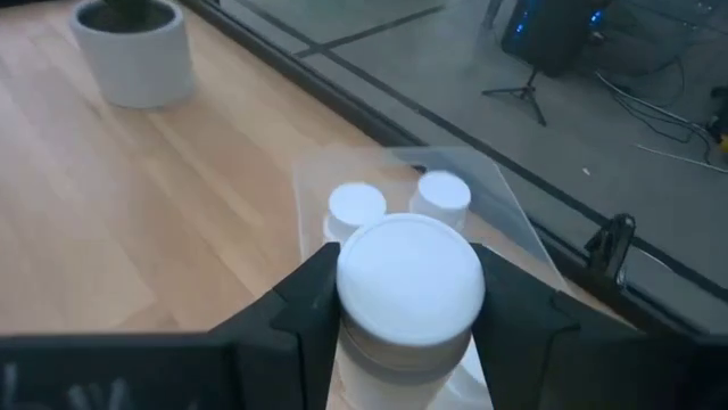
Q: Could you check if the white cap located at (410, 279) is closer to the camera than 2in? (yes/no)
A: no
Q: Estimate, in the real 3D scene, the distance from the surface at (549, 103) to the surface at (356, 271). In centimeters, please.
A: 258.9cm
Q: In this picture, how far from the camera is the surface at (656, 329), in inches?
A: 10.7in
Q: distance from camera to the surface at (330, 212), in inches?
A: 8.6in
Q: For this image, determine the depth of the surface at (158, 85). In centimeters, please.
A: 35.7cm
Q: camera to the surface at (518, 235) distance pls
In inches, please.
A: 12.7in
